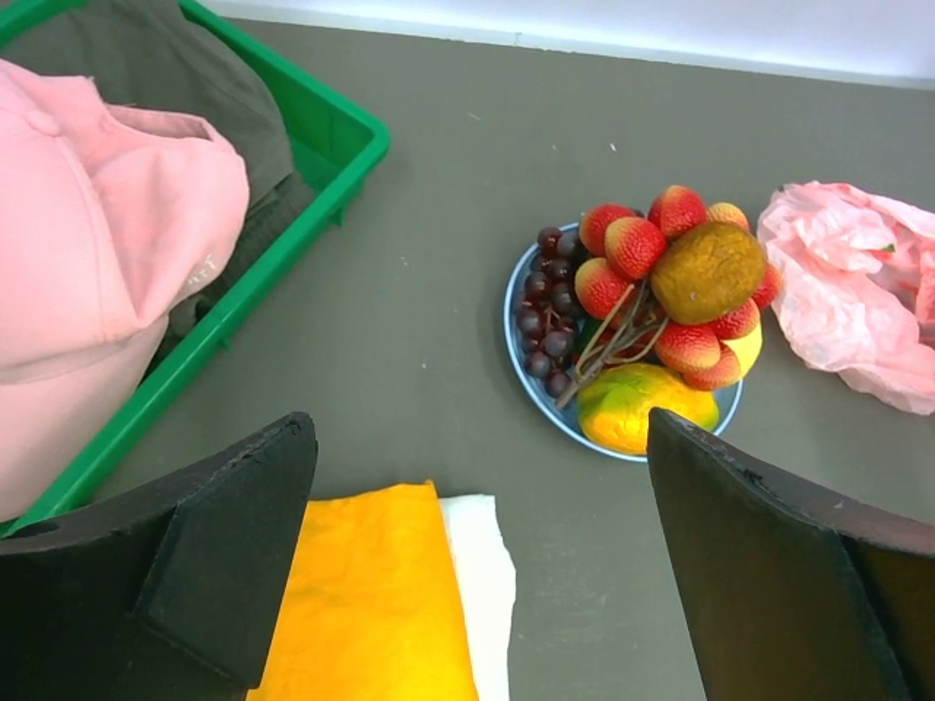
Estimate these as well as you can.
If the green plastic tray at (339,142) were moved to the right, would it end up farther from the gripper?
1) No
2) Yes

1) No

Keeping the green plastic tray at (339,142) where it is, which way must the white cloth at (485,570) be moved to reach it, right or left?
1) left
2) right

1) left

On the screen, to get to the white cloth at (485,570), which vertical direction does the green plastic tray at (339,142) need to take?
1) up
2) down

2) down

